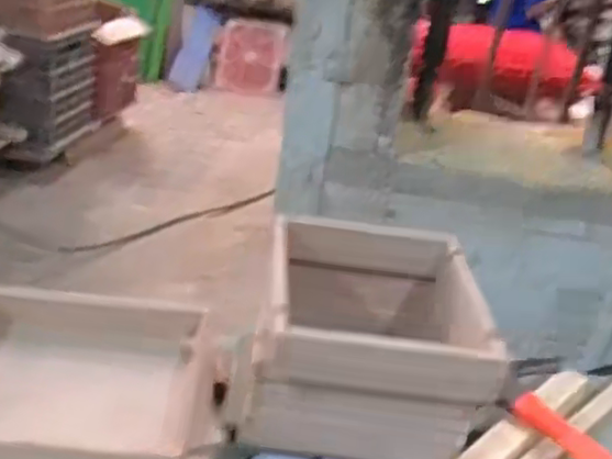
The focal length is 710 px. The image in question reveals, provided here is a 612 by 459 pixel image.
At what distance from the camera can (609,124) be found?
135.6 centimetres

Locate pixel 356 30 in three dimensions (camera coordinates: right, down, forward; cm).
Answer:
(8.3, -32.6, 117.1)

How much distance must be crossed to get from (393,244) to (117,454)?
37.5 cm

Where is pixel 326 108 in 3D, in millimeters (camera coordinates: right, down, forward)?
(37, -213, 1254)

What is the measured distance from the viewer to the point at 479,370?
0.563 metres

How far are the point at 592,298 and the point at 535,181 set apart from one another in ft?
0.760

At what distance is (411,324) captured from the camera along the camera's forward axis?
0.801m

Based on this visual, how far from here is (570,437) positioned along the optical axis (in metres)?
0.670

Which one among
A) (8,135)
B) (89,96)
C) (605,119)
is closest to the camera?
(605,119)

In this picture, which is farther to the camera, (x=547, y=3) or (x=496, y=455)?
(x=547, y=3)

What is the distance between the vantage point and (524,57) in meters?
2.113

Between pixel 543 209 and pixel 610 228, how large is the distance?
119mm

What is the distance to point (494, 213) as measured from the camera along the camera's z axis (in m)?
1.255

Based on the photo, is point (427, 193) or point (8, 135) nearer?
point (427, 193)

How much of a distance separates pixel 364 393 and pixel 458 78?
1.746 m

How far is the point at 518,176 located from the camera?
1.301m

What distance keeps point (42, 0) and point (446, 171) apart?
174.6 centimetres

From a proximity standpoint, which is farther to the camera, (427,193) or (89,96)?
(89,96)

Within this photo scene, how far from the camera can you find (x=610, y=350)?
128.3cm

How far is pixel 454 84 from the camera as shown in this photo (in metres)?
2.205

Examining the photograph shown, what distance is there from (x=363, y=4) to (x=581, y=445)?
0.774m

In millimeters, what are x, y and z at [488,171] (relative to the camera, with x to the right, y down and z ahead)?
(330, -104, 1291)

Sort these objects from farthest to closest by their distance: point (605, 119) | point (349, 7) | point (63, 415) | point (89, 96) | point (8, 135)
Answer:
point (89, 96)
point (8, 135)
point (605, 119)
point (349, 7)
point (63, 415)
